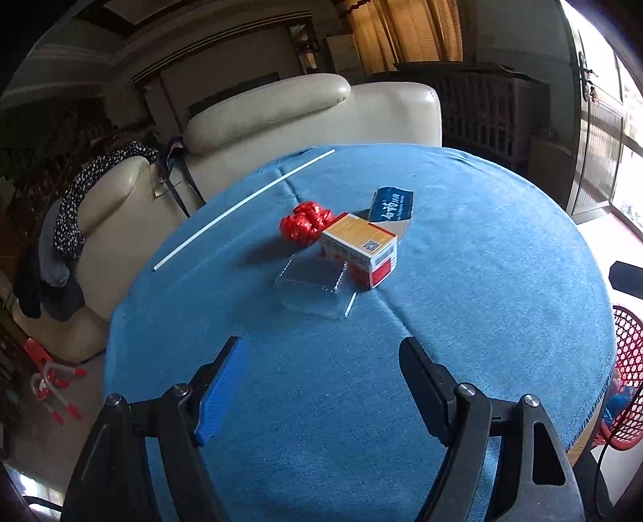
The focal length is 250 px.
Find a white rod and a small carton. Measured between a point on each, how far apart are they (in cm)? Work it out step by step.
White rod: pixel (329, 153), depth ≈ 64.0 cm
Small carton: pixel (369, 249), depth ≈ 24.5 cm
Difference across the image ≈ 32.3 cm
Depth difference = 64.0 - 24.5 = 39.5 cm
Distance = √(difference across the image² + depth difference²) = √(32.3² + 39.5²) = 51.0 cm
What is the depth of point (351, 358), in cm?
21.8
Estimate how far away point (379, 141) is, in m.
0.705
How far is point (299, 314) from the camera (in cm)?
26.9
